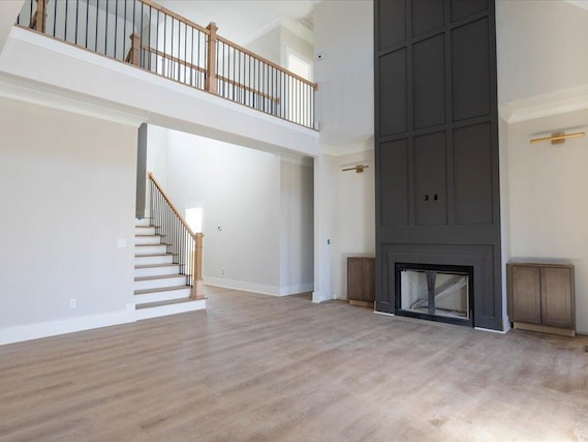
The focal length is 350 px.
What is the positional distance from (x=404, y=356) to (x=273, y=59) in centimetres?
718

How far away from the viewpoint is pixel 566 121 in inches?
184

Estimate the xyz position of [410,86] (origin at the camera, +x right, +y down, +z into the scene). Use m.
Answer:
(1.86, -2.14, 5.54)

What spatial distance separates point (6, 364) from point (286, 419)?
2.98 m

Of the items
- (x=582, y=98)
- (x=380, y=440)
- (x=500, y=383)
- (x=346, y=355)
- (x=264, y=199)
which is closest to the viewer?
(x=380, y=440)

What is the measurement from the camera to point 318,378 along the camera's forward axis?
3103 millimetres

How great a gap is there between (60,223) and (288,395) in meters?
3.81

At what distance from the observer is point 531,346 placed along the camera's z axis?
13.1ft

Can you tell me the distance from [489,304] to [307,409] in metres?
3.36

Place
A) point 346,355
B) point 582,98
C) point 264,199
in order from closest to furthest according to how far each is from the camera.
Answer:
point 346,355
point 582,98
point 264,199

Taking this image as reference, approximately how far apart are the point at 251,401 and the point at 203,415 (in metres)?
0.38

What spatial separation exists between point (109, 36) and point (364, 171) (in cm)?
722

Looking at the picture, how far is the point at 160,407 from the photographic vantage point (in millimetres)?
2586

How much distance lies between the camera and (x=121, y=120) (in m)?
5.18

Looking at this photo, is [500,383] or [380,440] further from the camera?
[500,383]

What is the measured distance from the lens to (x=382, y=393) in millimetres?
2785

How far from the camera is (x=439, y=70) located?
5.24 m

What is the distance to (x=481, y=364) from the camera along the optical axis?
3.44m

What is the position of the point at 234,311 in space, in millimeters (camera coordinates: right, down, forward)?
(-1010, 1518, 5905)

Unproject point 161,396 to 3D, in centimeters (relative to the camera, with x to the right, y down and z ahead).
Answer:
(-104, 138, 276)

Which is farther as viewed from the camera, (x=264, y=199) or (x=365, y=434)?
(x=264, y=199)

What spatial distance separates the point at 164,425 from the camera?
2.33 metres

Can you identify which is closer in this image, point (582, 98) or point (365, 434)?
point (365, 434)
